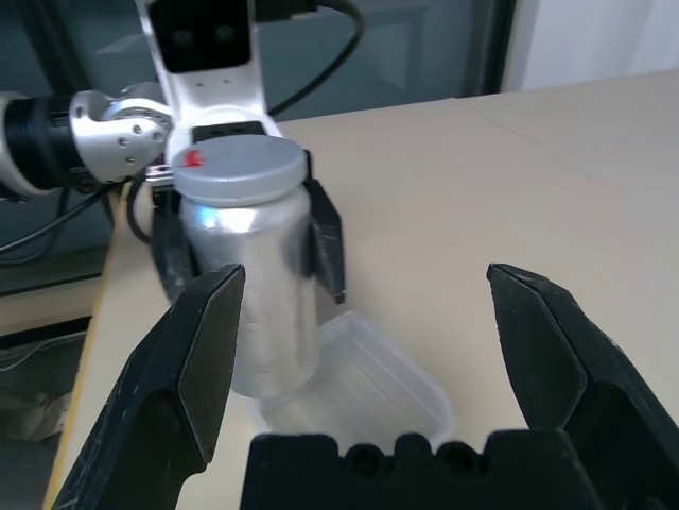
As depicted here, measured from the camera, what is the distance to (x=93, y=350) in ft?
1.09

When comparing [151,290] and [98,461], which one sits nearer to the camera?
[98,461]

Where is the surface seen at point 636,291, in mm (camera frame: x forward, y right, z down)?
(373, 277, 34)

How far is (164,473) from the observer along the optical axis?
0.08 meters

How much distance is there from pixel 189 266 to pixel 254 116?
0.11 m

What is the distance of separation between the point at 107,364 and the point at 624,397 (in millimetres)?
344

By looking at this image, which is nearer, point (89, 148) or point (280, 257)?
point (280, 257)

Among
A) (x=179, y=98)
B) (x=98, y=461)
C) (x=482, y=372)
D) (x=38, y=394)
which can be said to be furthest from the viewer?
(x=38, y=394)

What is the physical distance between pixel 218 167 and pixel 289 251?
42 mm

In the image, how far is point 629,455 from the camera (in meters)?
0.07

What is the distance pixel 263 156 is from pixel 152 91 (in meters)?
0.14

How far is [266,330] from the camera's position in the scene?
0.18 m

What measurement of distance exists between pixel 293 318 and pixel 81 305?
1.21 m

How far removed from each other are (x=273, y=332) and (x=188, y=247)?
52mm

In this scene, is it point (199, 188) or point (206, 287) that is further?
point (199, 188)

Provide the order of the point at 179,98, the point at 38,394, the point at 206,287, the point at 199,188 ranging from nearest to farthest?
the point at 206,287 → the point at 199,188 → the point at 179,98 → the point at 38,394

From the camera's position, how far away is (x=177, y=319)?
0.09m

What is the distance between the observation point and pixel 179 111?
22.4cm

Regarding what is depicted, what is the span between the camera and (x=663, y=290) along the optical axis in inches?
14.66

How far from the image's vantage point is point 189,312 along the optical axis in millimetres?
94

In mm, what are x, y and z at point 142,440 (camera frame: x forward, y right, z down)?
(70, -32, 31)

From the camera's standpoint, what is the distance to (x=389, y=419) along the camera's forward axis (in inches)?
10.93

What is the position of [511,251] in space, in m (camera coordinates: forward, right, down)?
(0.434, 0.189, -0.004)
